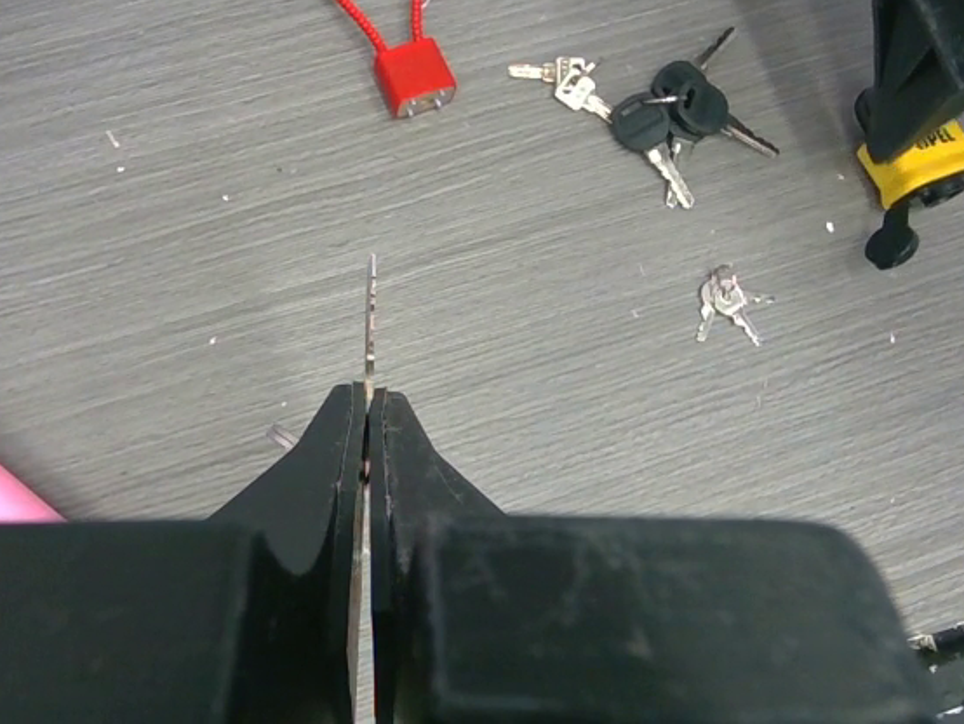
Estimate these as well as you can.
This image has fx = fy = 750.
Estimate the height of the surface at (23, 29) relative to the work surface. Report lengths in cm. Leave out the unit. 0.0
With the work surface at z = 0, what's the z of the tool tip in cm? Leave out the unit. 20.4
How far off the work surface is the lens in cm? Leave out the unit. 35.3
